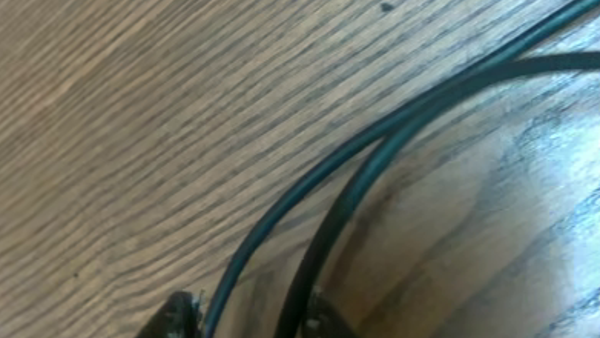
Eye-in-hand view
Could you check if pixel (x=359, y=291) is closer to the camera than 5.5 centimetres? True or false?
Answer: False.
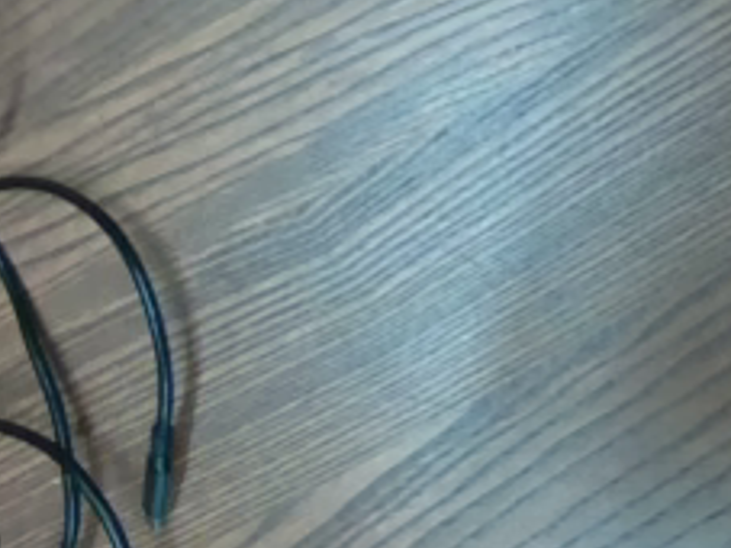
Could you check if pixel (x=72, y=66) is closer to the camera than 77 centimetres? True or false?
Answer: True.
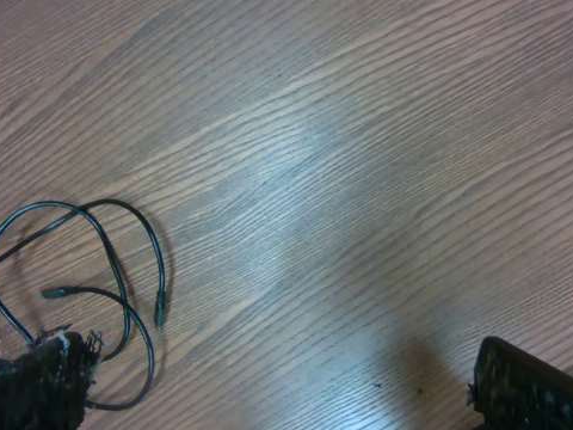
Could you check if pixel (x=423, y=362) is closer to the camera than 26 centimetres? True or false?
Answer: False.
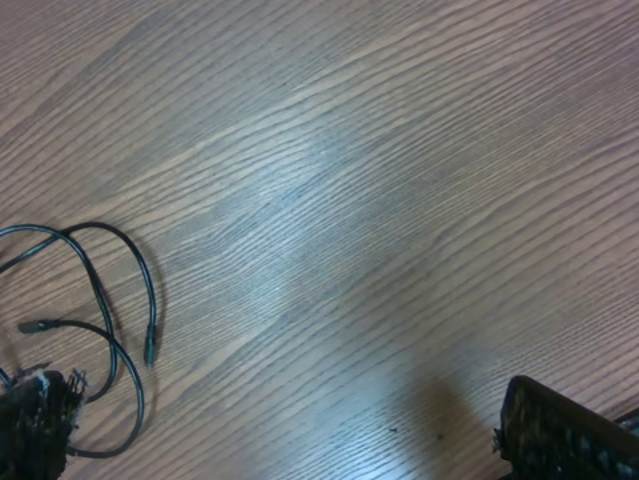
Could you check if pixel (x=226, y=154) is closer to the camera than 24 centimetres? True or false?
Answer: False.
